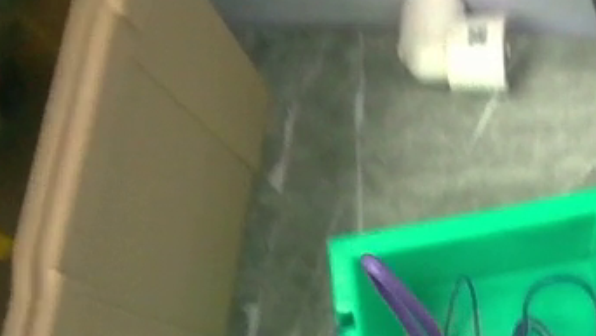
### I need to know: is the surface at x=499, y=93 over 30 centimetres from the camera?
Yep

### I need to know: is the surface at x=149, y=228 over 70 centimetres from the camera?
Nope

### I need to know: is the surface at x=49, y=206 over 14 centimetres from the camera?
Yep

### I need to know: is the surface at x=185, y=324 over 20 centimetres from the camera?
Yep

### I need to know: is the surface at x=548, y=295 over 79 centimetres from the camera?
Nope

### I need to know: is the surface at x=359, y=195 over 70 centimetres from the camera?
Nope

